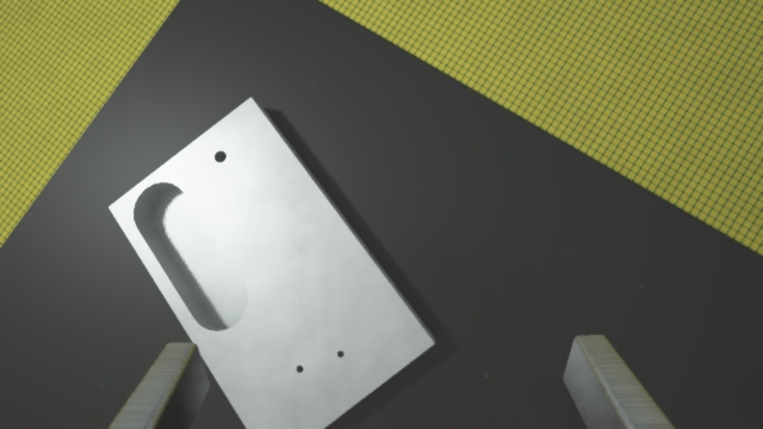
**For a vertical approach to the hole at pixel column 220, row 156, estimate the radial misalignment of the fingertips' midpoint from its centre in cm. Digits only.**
15.7

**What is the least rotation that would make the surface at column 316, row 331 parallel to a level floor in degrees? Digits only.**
0

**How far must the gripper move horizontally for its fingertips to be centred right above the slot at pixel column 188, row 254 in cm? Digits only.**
14.6

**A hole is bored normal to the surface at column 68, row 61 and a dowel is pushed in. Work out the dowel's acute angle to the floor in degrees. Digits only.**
90

